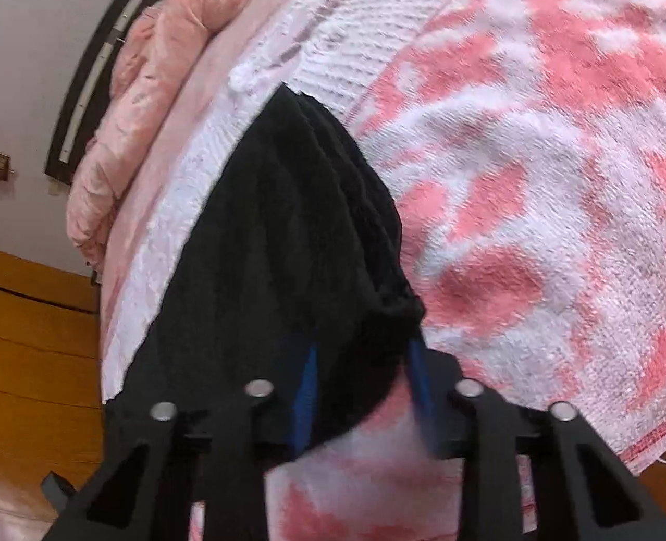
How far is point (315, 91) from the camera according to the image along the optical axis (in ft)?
0.74

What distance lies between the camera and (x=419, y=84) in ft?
0.50

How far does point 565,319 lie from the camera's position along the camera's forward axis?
85 mm

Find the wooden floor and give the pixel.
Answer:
[8, 351]

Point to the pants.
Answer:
(283, 247)

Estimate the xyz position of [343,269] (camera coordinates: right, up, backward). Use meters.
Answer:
(0.005, 0.001, -0.141)

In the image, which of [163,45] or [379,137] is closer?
[379,137]

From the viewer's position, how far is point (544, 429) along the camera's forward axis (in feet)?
0.20

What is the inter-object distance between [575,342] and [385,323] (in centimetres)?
7.1

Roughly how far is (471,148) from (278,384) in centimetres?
12.1

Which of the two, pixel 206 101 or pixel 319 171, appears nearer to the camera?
pixel 319 171

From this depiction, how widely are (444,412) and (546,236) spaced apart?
0.07 m

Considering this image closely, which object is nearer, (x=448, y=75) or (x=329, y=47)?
(x=448, y=75)

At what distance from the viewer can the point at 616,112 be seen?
7.3cm

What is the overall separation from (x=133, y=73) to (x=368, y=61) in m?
1.40

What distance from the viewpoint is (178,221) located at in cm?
39.3

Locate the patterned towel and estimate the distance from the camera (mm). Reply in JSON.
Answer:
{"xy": [569, 169], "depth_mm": 89}

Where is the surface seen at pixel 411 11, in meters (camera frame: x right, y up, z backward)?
(0.053, 0.188, -0.171)

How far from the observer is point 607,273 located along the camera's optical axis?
7.6cm

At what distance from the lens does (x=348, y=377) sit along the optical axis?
13.1 centimetres
